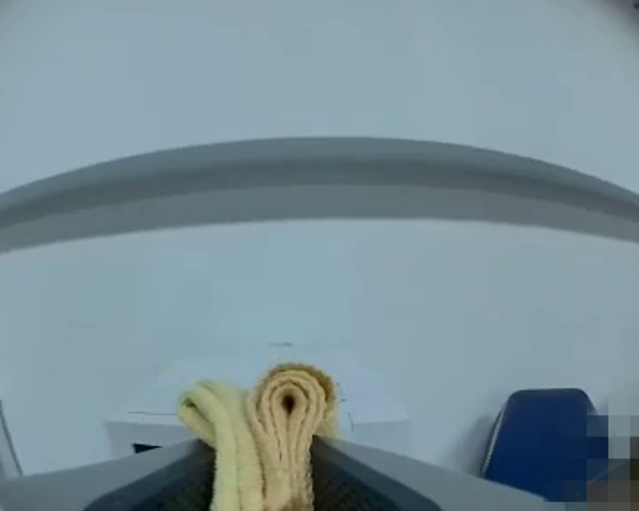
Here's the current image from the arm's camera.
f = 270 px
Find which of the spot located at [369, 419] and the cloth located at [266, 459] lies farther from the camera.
the spot located at [369, 419]
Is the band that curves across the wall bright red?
No, it's grey.
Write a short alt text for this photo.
Folded fabric held up at the bottom of the view, in front of a pale wall with a curved band across it.
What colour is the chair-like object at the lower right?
Dark blue
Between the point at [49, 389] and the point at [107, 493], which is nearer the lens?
the point at [107, 493]
